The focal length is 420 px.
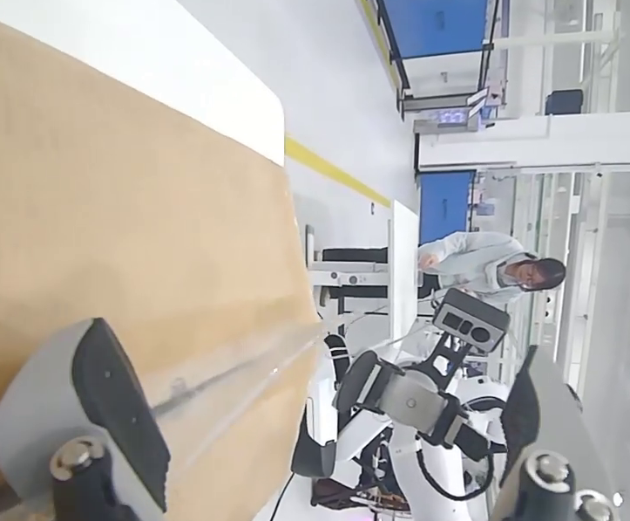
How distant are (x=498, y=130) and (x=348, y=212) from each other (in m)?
2.668

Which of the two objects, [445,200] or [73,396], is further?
[445,200]

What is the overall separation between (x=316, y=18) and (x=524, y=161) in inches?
130.32

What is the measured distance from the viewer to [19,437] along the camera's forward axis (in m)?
0.076

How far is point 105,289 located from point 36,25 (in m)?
0.265

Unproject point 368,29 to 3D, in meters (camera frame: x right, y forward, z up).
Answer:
(0.426, 3.635, 1.845)

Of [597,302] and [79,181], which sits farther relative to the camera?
[597,302]

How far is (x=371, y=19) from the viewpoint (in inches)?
145.48

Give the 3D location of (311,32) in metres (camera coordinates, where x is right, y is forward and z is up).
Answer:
(-0.022, 2.558, 1.277)

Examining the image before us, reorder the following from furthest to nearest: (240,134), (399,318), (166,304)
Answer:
(399,318), (240,134), (166,304)

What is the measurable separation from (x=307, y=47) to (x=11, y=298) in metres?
2.659

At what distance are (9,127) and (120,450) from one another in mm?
91

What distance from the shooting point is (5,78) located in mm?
114

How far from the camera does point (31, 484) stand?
0.246ft

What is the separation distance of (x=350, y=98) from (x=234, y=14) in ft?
5.293

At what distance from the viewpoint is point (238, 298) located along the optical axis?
0.738 ft

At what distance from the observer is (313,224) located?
2.703m

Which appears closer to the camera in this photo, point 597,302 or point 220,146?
point 220,146

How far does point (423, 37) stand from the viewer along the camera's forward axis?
4.077 m

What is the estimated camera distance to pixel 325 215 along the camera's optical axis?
9.558 feet

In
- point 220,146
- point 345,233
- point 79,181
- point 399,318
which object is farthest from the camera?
point 345,233

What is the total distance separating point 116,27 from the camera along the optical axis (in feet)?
1.229

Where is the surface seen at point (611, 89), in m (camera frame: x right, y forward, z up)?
(3.428, 4.987, 1.985)
